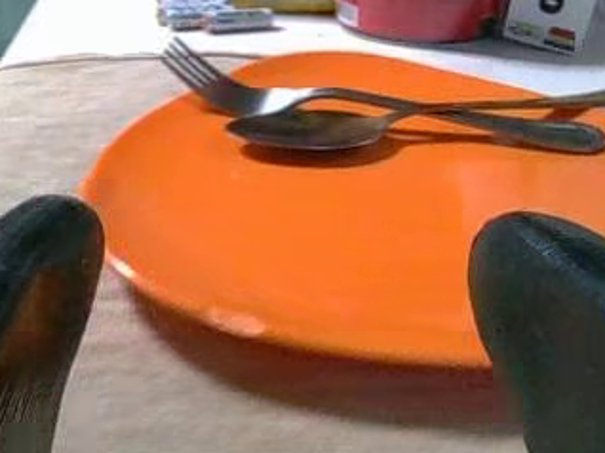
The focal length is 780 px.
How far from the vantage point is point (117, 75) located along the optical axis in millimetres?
381

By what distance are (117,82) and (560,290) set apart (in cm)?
31.7

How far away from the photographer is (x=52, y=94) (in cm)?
35.3

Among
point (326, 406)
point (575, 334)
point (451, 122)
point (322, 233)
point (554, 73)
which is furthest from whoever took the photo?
point (554, 73)

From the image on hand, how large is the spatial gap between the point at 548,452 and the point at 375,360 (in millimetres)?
106

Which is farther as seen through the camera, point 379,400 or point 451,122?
point 451,122

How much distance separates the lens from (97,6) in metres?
0.51

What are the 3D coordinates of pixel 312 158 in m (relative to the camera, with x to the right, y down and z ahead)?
(0.004, -0.025, 0.288)

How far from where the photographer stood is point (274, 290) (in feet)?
0.67

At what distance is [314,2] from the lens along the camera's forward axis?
0.52 meters

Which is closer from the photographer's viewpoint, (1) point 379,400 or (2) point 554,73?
(1) point 379,400

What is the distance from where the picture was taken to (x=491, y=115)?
0.31m

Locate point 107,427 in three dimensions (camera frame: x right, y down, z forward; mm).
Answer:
(-45, 46, 174)

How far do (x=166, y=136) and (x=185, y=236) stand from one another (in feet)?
0.26

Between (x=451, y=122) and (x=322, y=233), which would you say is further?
(x=451, y=122)

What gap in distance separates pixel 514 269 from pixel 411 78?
26.6 cm

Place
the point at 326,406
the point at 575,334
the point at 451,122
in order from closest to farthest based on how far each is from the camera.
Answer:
1. the point at 575,334
2. the point at 326,406
3. the point at 451,122

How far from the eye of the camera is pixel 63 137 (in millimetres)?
308

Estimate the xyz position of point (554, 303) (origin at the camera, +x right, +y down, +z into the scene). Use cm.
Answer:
(2.7, 0.8, 8.7)

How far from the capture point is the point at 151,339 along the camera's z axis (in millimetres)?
200

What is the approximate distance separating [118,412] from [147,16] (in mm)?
374

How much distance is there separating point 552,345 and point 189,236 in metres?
0.15

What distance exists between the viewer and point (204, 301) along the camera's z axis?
189mm
